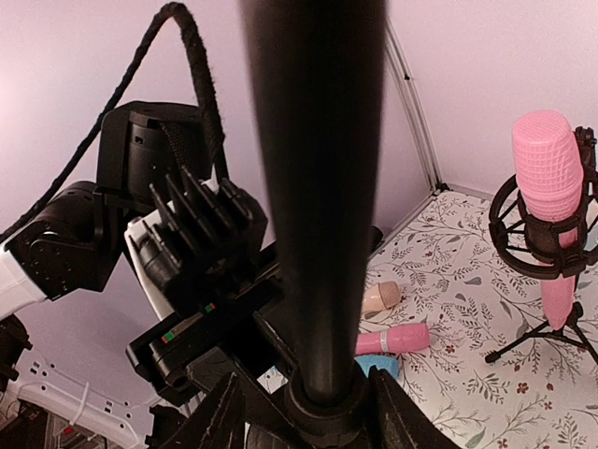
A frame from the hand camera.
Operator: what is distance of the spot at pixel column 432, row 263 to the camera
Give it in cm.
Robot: 56.4
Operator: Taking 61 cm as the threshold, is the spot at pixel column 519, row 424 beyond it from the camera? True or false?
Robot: False
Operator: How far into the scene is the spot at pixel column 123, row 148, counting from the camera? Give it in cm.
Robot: 16.0
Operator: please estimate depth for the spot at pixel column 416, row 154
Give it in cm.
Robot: 73.4
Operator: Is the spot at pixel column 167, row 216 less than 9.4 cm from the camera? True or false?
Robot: True
